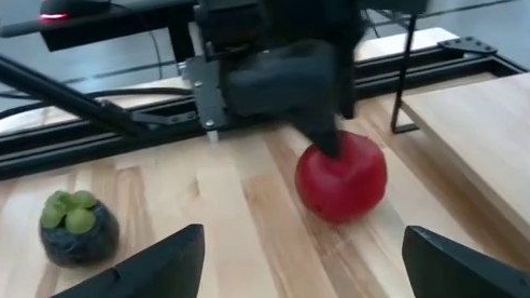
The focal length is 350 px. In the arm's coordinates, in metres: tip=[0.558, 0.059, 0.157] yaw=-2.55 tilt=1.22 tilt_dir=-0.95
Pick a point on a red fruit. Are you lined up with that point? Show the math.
Red fruit: at (342, 177)
Spot straight below the gripper: below the image
Gap right in the image ≈ 0.036 m
Gap up in the image ≈ 0.147 m
Image right, in the arm's axes = (cos(yaw), sin(yaw)) = (cos(-2.55), sin(-2.55)) = (-0.830, -0.558)
Image up, in the arm's axes = (-sin(yaw), cos(yaw)) = (0.558, -0.830)
Move = gap right × image right + gap up × image up = 0.036 × (-0.830, -0.558) + 0.147 × (0.558, -0.830) = (0.052, -0.142) m
Goal = tip + move = (0.558, 0.059) + (0.052, -0.142) = (0.610, -0.083) m
Distance to move = √(0.052² + (-0.142)²) = 0.151 m
Lined up (within 0.02 m)? 0.151 ≥ 0.02, so no
